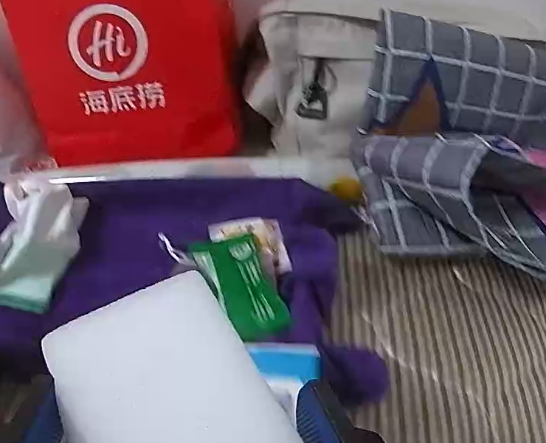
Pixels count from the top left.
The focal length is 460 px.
How far apart are the surface at (157, 192) and the surface at (198, 37) in real space, point to point? I need it in centimeters.
=> About 16.0 cm
how far away is the surface at (439, 346) from the camera in this shot
I need it in centimeters.
=> About 30.7 cm
The surface at (111, 407) is how far from the camera? I need it in centimeters.
=> About 9.5 cm
How much distance lies between the surface at (111, 407) and the surface at (528, 371), point to point? I need it in centimeters.
=> About 30.6 cm
Camera-to-surface at (112, 25) range? I need it in centimeters.
=> About 40.6 cm
Find the distance between the surface at (157, 192) and the camera. I need it in centimeters.
=> About 42.0 cm
